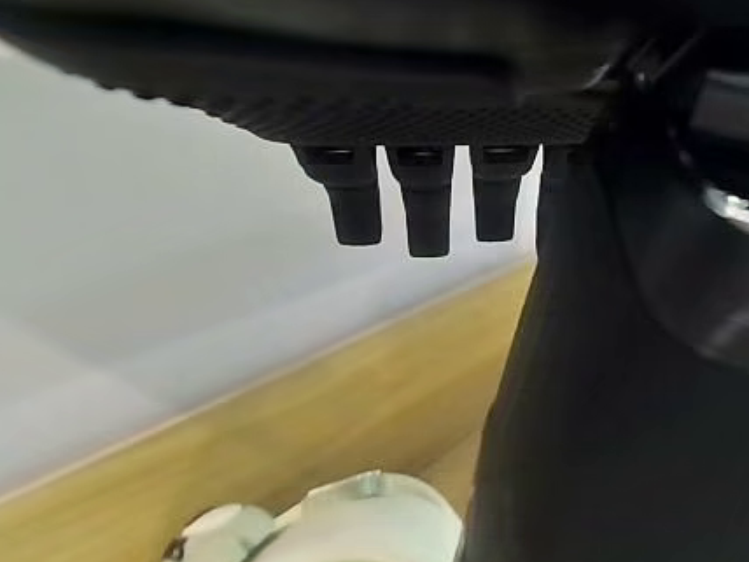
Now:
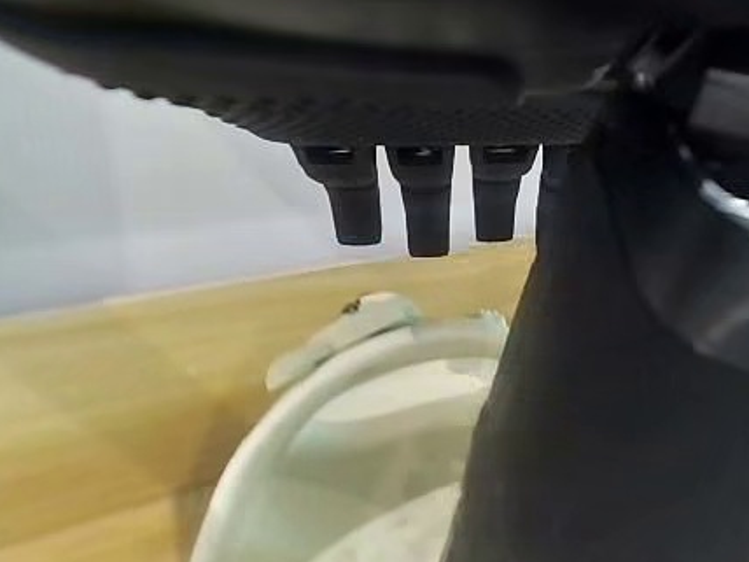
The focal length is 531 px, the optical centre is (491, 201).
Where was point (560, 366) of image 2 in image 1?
on the gripper
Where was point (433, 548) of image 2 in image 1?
out of view
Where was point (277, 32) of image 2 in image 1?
on the gripper
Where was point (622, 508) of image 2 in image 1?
on the gripper
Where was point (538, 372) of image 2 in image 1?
on the gripper
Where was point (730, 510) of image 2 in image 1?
on the gripper
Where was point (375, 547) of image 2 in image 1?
out of view
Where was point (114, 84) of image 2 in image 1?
on the gripper
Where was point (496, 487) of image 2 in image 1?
on the gripper
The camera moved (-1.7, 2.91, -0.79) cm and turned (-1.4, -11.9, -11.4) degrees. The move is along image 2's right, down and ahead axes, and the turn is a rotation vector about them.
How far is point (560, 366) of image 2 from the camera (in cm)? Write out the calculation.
In image 1: it moves with the camera, so can't triangulate
Depth by eye ~ 6.3 cm
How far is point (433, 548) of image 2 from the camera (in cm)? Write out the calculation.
In image 1: out of view, so can't triangulate
Depth by eye ~ 14.3 cm
